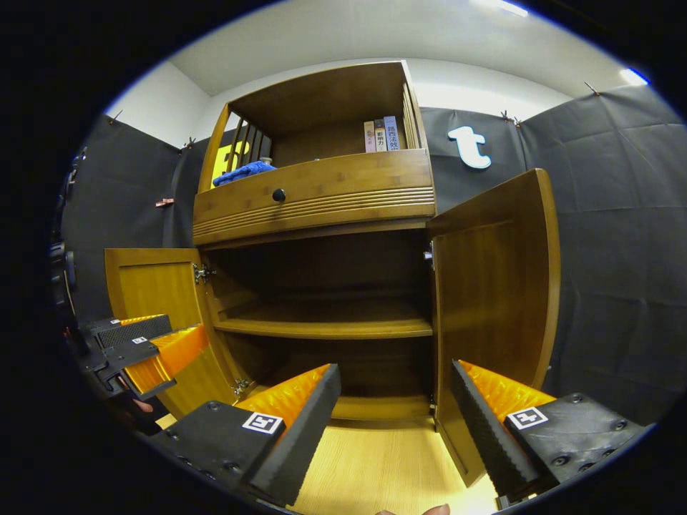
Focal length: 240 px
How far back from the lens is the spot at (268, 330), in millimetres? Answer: 487 millimetres
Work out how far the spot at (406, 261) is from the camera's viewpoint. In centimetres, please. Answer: 78.4 centimetres
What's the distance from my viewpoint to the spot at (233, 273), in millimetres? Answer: 655 millimetres
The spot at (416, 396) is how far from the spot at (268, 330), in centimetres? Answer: 44.6 centimetres
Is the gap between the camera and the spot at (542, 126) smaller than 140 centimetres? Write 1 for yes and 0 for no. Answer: 1
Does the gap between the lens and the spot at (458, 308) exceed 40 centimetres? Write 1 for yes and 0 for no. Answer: 0
